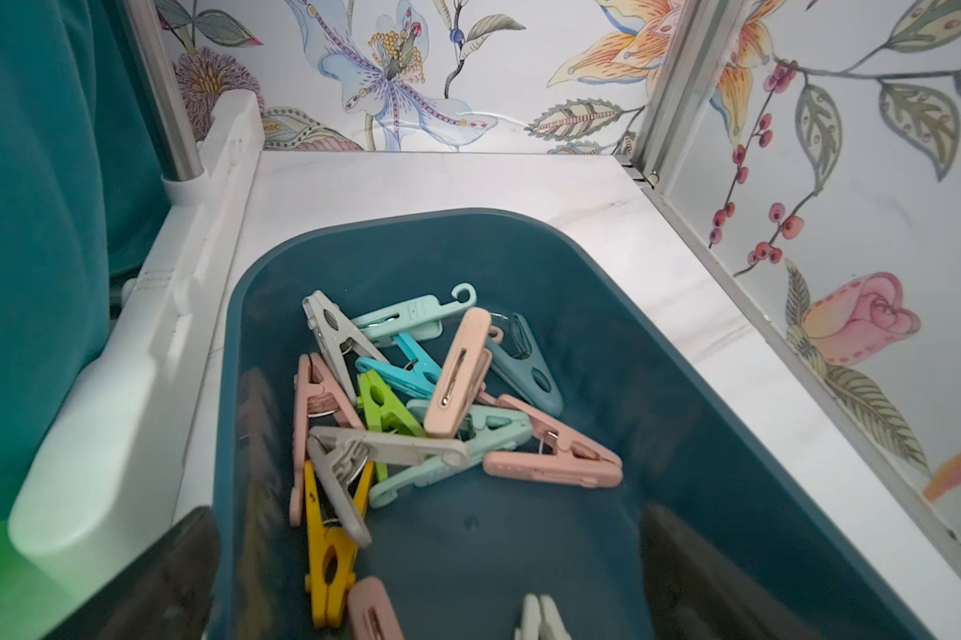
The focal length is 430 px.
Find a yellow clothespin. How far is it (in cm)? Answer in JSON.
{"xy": [332, 543], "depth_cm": 15.7}
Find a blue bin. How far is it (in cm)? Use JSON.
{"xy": [477, 541], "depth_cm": 16.7}
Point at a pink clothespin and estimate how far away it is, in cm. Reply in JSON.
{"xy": [579, 461], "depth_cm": 18.3}
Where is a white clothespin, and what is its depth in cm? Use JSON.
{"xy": [541, 629], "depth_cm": 14.2}
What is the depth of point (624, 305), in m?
0.182
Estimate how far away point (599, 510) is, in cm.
17.8
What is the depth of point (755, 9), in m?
0.371
